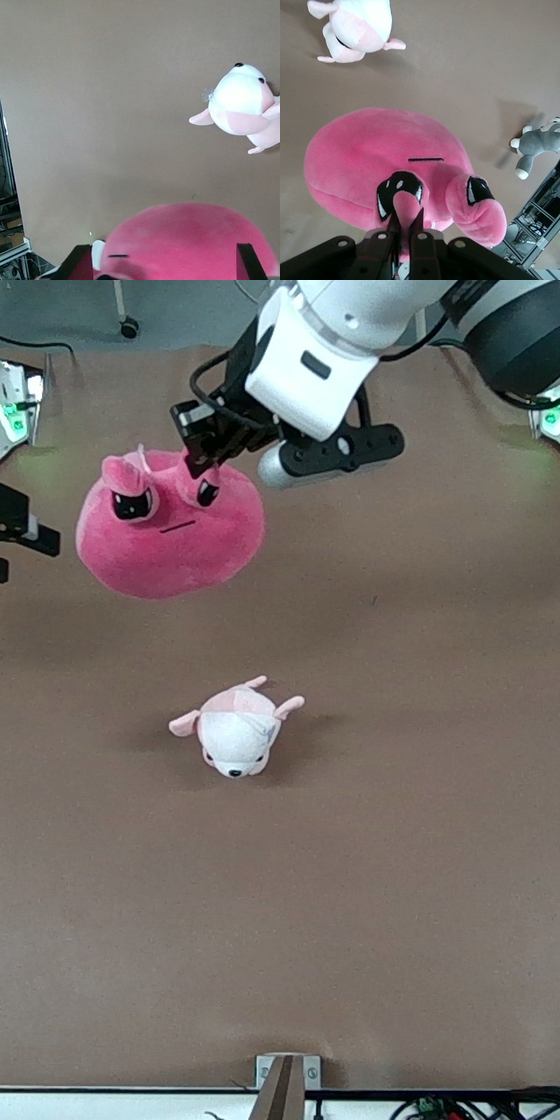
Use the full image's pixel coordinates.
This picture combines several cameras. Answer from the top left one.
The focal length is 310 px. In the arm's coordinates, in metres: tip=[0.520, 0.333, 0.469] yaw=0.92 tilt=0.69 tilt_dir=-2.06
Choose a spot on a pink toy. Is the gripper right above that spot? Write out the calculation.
Pink toy: pixel (183, 259)
Where the gripper would land: (200, 229)
Gap right in the picture ≈ 0.003 m
Gap up in the picture ≈ -0.009 m
Picture right, in the arm's axes = (cos(yaw), sin(yaw)) = (cos(0.92), sin(0.92)) = (0.606, 0.796)
Picture up, in the arm's axes = (-sin(yaw), cos(yaw)) = (-0.796, 0.606)
Move = gap right * picture right + gap up * picture up = 0.003 * (0.606, 0.796) + (-0.009) * (-0.796, 0.606) = (0.009, -0.003) m
Goal = tip + move = (0.520, 0.333) + (0.009, -0.003) = (0.529, 0.330) m
Length of the move = sqrt(0.009^2 + (-0.003)^2) = 0.009 m
Lined up (within 0.02 m)? 0.009 < 0.02, so yes
